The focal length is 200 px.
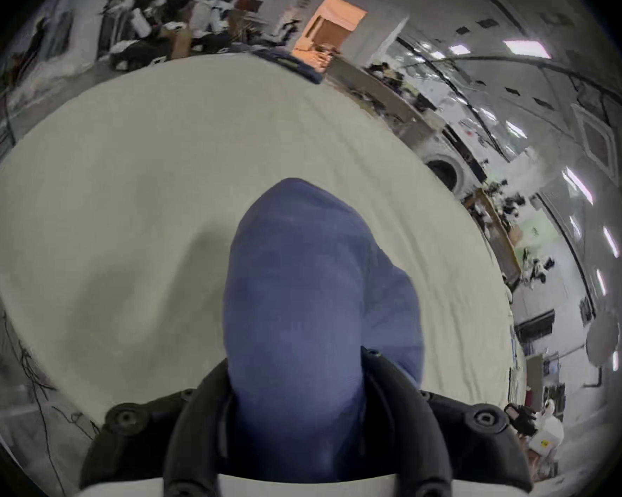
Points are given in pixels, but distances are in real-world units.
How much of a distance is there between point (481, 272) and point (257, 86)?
908 millimetres

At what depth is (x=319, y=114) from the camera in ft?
1.31

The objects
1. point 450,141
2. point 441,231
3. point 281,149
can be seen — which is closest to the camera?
point 281,149

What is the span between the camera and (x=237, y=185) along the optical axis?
0.644ft

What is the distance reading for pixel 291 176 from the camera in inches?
9.31

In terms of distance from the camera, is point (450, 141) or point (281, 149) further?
point (450, 141)

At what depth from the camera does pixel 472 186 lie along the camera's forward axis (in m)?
1.22

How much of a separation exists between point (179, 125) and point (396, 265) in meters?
0.35

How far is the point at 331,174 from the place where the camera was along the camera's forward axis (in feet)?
0.93

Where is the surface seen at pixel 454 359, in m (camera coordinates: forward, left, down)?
(0.252, -0.247, 0.187)

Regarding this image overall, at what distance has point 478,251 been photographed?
700mm

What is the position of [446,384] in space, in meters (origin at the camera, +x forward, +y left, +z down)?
(0.218, -0.216, 0.210)

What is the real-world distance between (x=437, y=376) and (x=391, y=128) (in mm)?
1871

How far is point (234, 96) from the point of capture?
0.28 meters

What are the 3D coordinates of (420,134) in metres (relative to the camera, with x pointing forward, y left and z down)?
(1.207, -0.822, -0.854)

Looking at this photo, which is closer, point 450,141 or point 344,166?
point 344,166

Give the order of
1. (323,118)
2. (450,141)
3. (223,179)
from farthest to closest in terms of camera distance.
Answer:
1. (450,141)
2. (323,118)
3. (223,179)

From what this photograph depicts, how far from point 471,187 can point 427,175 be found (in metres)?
0.94

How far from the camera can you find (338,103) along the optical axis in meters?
0.56

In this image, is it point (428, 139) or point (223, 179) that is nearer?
point (223, 179)

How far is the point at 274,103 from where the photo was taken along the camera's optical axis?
1.055 feet

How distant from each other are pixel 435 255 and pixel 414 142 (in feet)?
4.39

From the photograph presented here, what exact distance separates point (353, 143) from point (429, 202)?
294 mm
